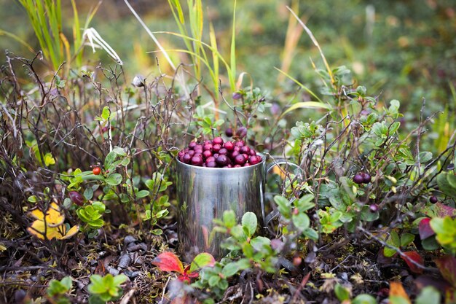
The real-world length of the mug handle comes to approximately 6 centimetres.
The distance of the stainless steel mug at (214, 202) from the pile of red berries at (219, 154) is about 4 centimetres.
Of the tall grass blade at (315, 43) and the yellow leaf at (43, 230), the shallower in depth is the yellow leaf.
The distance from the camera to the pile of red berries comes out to 46 centimetres.
